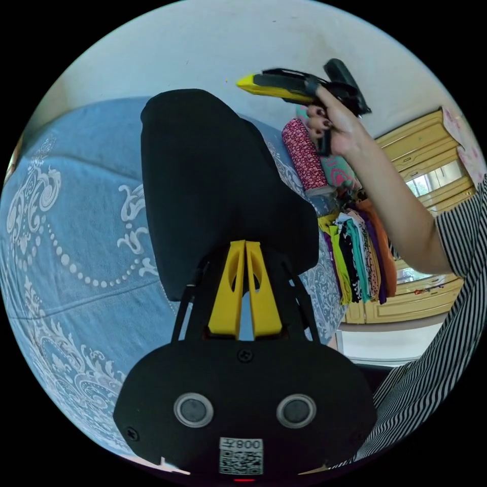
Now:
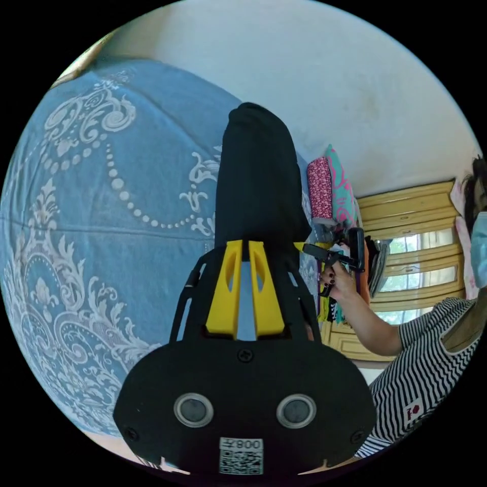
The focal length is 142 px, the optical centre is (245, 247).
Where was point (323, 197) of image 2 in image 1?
[310, 163]
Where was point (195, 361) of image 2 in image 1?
on the gripper
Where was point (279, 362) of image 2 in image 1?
on the gripper
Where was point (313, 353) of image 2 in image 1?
on the gripper
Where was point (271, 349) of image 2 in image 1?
on the gripper
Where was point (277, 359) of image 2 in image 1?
on the gripper
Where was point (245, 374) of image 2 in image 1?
on the gripper
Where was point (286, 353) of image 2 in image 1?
on the gripper
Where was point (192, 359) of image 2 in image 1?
on the gripper
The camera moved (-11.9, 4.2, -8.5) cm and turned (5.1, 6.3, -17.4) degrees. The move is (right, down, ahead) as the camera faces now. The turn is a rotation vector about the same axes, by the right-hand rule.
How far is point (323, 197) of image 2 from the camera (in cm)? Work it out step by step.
Match in image 1: (310, 163)
Lens distortion: too large to triangulate
Depth by eye ≈ 83.8 cm
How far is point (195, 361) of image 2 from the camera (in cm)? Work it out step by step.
Match in image 1: it moves with the camera, so can't triangulate
Depth by eye ≈ 4.4 cm
